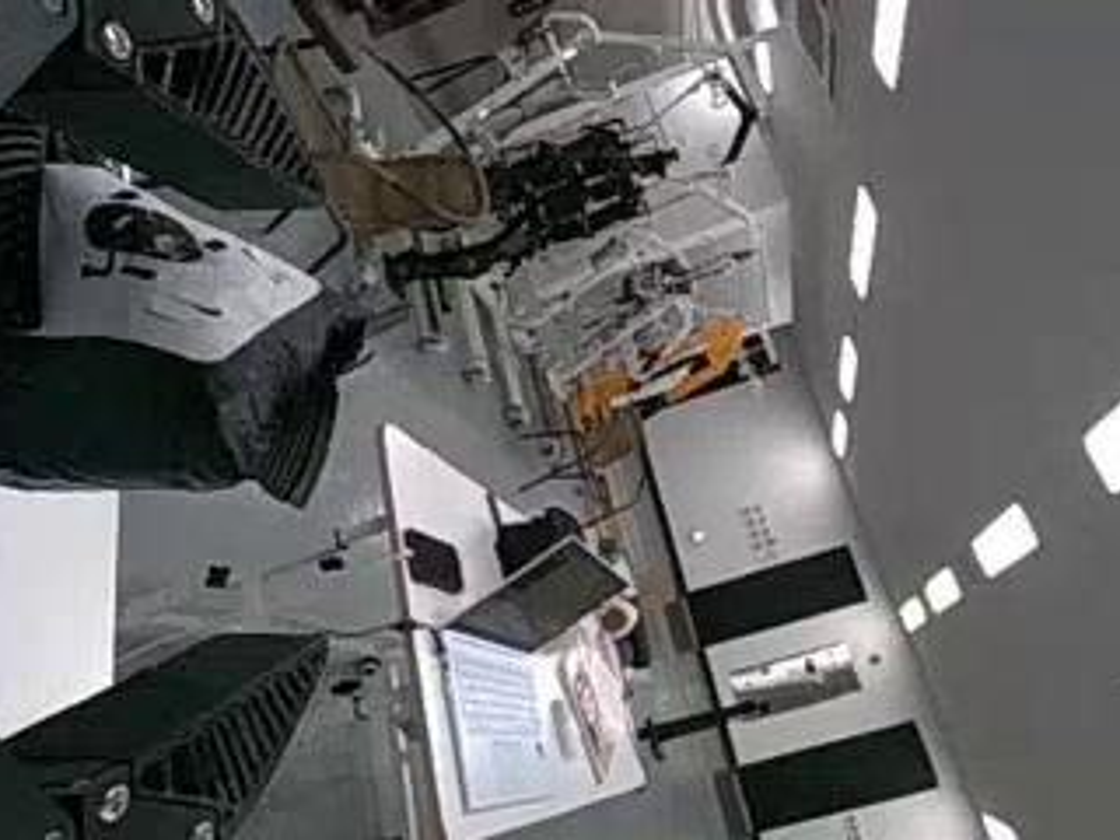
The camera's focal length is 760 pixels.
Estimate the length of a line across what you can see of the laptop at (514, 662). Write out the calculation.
Physical span ≈ 34.8 cm
Opposite edges: (466, 792), (559, 543)
Span in the image = √((559 - 466)² + (792 - 543)²) = 266 px
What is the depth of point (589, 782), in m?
1.466
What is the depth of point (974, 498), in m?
5.213
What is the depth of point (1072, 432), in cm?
356.0
